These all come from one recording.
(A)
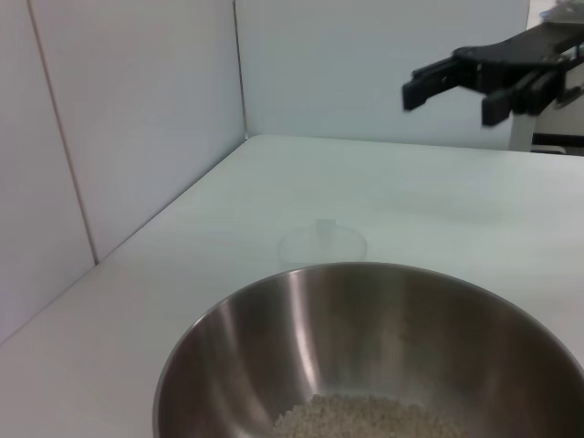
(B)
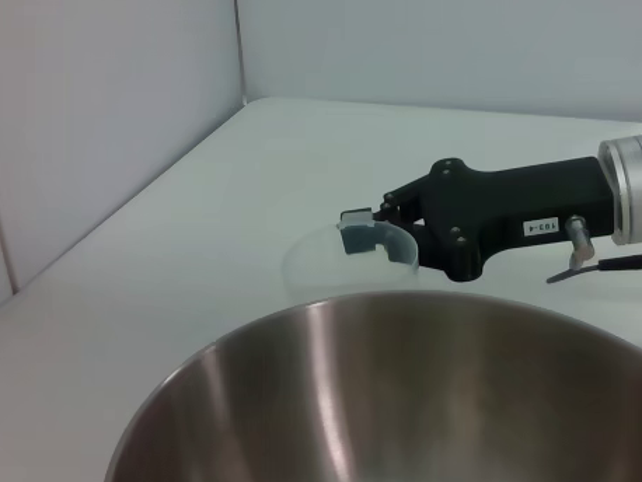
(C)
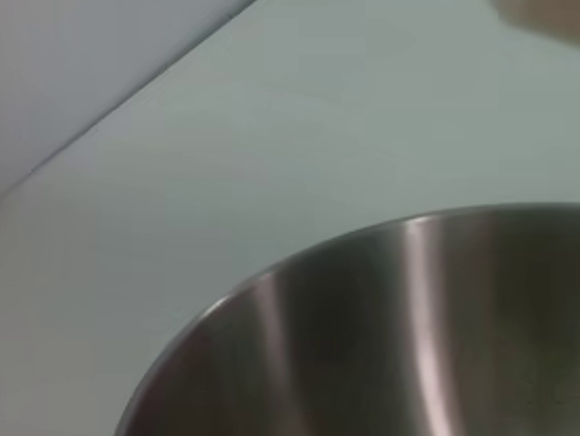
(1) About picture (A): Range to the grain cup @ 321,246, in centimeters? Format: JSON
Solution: {"result_cm": 57.4}
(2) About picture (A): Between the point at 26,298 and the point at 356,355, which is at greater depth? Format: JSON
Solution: {"result": "point at 26,298"}
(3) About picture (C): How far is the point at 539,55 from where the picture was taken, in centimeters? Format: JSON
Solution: {"result_cm": 69.8}
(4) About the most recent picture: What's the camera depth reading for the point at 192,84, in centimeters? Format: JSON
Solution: {"result_cm": 70.2}
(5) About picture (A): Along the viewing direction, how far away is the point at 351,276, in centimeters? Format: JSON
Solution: {"result_cm": 40.2}
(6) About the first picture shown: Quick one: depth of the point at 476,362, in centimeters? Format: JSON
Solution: {"result_cm": 36.1}
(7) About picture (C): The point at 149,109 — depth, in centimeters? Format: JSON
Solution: {"result_cm": 67.8}
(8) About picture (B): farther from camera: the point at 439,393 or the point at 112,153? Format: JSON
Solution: {"result": "point at 112,153"}
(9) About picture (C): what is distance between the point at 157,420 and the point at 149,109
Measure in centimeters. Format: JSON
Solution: {"result_cm": 35.9}
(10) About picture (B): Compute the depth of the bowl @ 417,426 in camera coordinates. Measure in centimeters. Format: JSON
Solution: {"result_cm": 40.3}
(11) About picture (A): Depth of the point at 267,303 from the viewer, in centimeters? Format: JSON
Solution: {"result_cm": 38.6}
